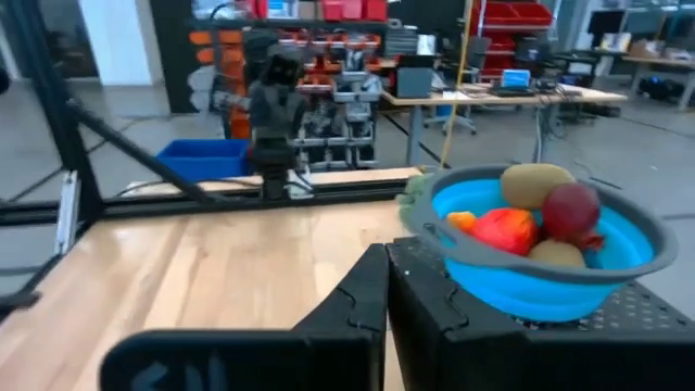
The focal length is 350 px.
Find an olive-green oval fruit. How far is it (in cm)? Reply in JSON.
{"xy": [529, 180], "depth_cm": 35.0}
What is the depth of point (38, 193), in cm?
256.1
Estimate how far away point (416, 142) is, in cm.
285.1
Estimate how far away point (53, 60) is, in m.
0.575
